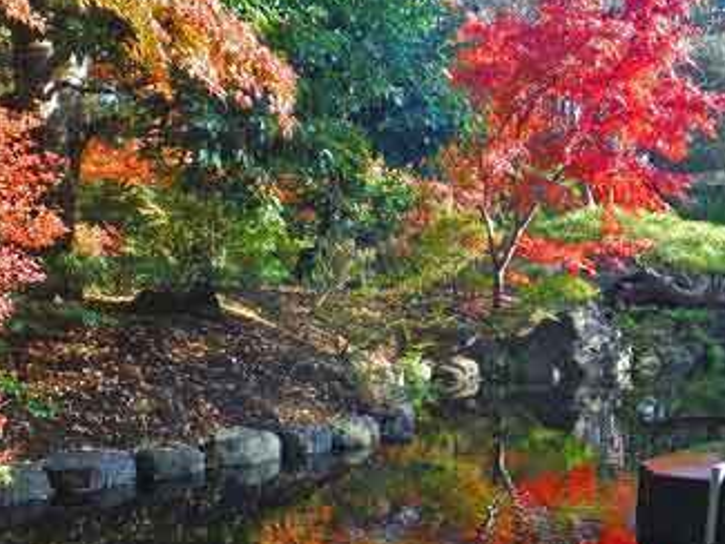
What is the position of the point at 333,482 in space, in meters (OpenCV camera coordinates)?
(-0.22, 1.66, 8.42)

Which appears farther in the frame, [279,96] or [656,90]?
[656,90]

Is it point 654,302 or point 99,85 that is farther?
point 654,302

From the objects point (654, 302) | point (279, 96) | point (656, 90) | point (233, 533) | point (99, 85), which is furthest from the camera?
point (654, 302)

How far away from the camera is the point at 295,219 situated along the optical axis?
1157cm

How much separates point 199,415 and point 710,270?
8.54 m

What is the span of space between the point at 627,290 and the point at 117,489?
34.2 ft

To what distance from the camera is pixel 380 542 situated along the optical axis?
6.62 meters

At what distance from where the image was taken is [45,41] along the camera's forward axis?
926cm

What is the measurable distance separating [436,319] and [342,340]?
2214mm

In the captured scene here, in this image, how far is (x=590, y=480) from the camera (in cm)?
836

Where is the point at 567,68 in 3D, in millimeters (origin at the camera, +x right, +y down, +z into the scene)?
(2259, -2248, 11475)

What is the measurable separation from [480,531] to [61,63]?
5.51 m

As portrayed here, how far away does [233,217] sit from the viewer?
10.2 m

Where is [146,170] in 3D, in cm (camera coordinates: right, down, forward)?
(-240, -114, 1210)

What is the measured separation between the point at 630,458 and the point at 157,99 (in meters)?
5.35

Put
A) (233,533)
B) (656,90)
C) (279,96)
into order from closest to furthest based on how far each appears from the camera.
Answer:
(233,533)
(279,96)
(656,90)

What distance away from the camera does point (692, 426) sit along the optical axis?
35.3 feet

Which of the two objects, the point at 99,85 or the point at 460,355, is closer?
the point at 99,85

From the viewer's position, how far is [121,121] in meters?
10.3

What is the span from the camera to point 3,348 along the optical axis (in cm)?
882

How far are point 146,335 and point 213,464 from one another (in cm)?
168

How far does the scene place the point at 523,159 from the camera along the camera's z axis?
12485 millimetres
